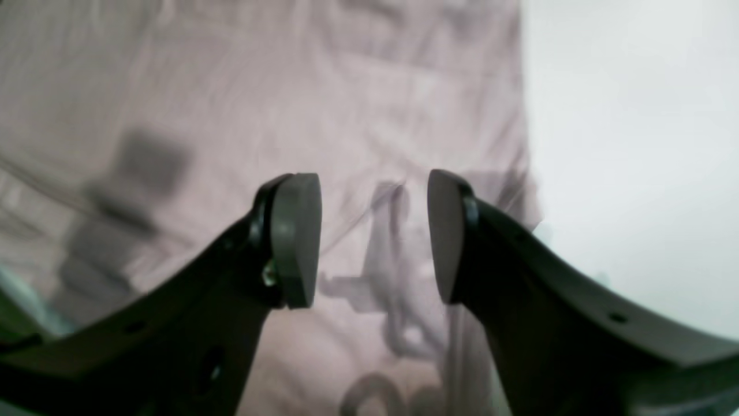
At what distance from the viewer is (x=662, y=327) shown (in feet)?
0.166

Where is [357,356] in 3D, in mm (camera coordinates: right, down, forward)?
(-8, 99, 212)

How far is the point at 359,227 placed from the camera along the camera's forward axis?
0.752ft

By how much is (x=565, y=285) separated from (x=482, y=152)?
18.7cm

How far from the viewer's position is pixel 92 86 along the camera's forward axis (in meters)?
0.258

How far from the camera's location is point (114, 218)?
0.789 feet

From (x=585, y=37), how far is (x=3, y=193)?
1.562 feet

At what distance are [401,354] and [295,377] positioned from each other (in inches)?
2.88

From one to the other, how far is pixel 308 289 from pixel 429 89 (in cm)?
20.0

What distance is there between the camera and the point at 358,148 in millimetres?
240

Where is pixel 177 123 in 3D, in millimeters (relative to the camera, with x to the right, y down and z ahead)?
(-153, -67, 250)

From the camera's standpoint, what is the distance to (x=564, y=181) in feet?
0.747

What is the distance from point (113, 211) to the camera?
0.792 ft

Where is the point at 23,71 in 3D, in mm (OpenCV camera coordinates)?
(-296, -117, 264)

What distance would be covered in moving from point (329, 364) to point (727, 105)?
0.345 m

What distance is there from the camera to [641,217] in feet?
0.729

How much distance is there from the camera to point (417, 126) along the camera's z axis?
0.240 meters

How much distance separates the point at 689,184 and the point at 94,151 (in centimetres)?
45.0
